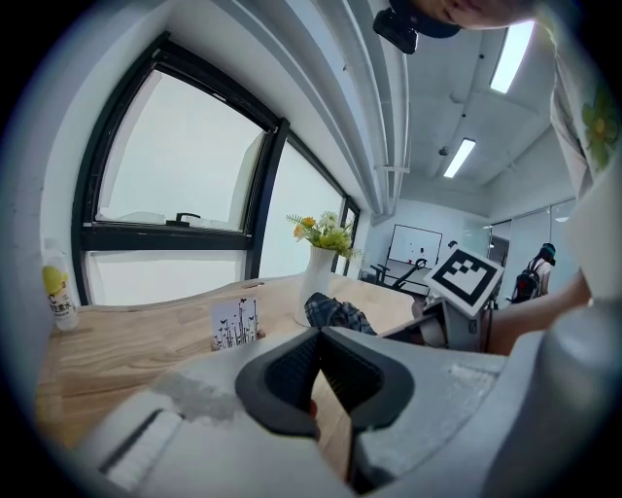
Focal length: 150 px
**So is pixel 221,307 further from the camera than 0.1 metres, would you say?**
yes

**How far away does pixel 188,225 sit from the point where this was shot? Round it.**
0.6 metres

**Which of pixel 383,210 and pixel 268,137 is at the greater distance from the camera?**
pixel 383,210

**Estimate how far from the lens pixel 369,264 is. Round it.**
3.2 metres

**Is it more than 1 metre from the camera to pixel 410,284?**
yes

**need distance pixel 221,307 to pixel 188,225
Round it.**
0.6 metres

**In this picture, how far from the camera is pixel 308,175? Round it.**
1.3 metres

